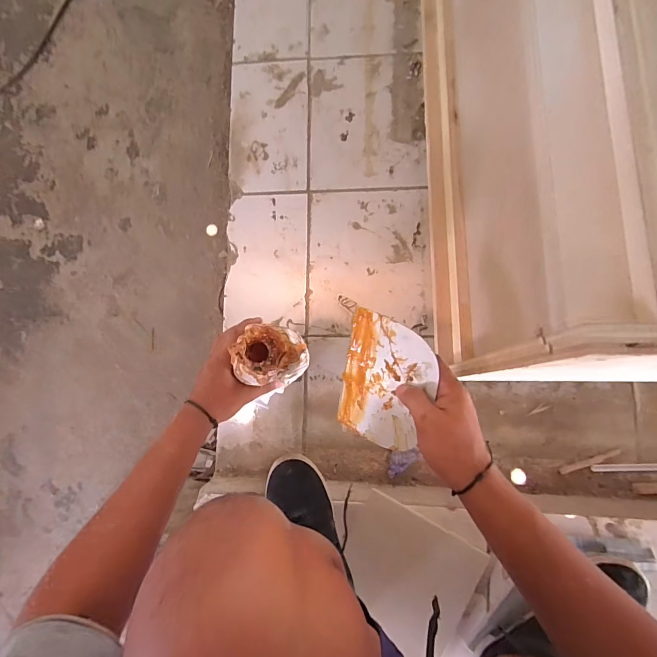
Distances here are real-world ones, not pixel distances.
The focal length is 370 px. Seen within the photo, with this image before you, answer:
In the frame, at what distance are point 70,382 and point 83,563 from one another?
77.3 cm

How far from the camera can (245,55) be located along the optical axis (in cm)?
81.3

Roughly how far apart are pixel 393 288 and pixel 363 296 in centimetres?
6.2

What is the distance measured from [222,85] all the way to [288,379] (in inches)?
30.20

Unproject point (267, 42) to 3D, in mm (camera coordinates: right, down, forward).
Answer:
(-135, -637, 815)

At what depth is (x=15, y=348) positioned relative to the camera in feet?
3.141

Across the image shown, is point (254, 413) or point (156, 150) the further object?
point (156, 150)

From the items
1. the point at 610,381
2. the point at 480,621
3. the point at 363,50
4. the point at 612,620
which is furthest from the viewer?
the point at 363,50

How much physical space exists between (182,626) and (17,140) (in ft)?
3.933

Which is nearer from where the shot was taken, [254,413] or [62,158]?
[254,413]

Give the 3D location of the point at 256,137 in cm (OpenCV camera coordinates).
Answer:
(-15.5, -41.2, 78.9)

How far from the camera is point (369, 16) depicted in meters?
0.800

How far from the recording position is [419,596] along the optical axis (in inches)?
22.20

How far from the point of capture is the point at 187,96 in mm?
885

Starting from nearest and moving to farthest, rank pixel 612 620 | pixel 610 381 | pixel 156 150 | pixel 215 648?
pixel 215 648
pixel 612 620
pixel 610 381
pixel 156 150

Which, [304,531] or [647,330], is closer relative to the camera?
[647,330]

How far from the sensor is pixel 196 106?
2.901 ft

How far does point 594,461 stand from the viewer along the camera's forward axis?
0.667 meters

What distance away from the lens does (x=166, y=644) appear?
0.628ft

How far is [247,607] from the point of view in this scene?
0.204 m

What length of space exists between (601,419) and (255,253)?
73.1cm

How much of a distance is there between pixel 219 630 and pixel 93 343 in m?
0.924

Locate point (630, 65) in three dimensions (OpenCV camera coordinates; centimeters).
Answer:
(19.4, -16.9, 23.6)
